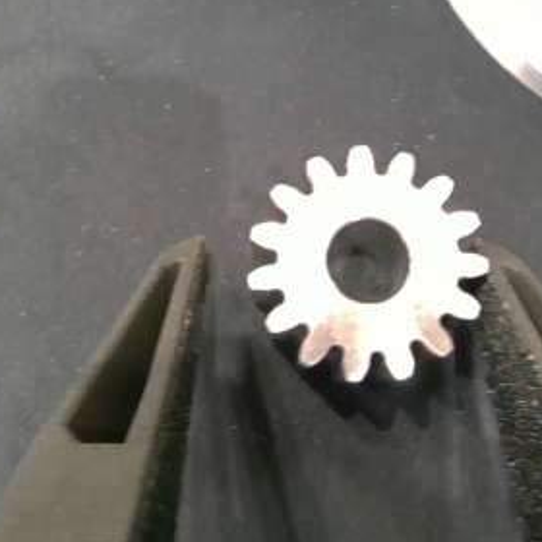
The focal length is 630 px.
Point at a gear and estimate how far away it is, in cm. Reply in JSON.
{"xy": [370, 219], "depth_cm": 11.2}
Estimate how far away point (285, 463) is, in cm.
12.8
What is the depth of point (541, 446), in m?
0.086
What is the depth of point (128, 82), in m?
0.141
